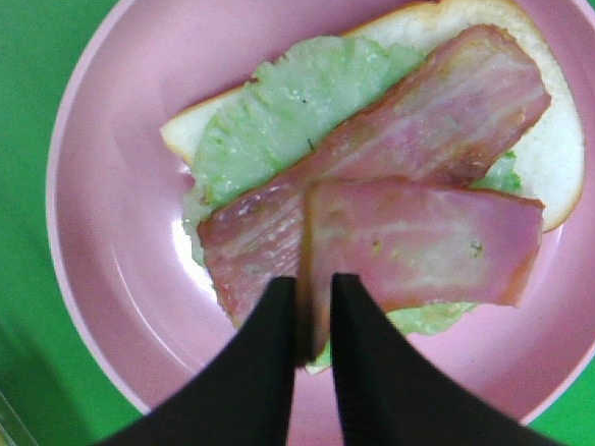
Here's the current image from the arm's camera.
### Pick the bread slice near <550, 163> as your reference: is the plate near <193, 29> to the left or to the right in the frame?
Left.

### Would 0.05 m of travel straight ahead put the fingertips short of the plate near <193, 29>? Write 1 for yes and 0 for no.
1

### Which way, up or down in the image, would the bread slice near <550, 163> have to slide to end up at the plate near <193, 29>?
Up.

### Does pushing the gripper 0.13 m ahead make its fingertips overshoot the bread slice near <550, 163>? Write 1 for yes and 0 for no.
1

